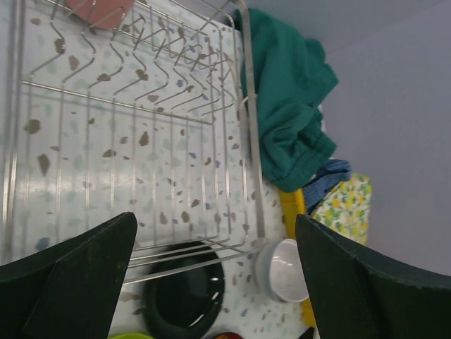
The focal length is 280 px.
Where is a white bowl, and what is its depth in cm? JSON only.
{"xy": [279, 275], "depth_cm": 55.6}
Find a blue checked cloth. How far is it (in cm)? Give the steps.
Pixel: (334, 172)
Endpoints: (304, 199), (348, 161)
Span in the image = √((348 − 304)² + (199 − 161)²) = 58 px
Actual span ≈ 13.0 cm
Depth = focal length × actual span / span in the image = 280 × 13.0 / 58 = 62.8 cm
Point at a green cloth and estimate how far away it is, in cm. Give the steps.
Pixel: (294, 80)
Endpoints: (291, 27), (304, 184)
Span in the image = √((304 − 291)² + (184 − 27)²) = 158 px
Actual span ≈ 36.3 cm
Depth = focal length × actual span / span in the image = 280 × 36.3 / 158 = 64.3 cm
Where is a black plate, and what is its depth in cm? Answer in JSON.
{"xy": [182, 303], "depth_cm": 41.6}
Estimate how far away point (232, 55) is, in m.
0.59
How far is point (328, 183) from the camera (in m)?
0.62
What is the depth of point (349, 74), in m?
0.84
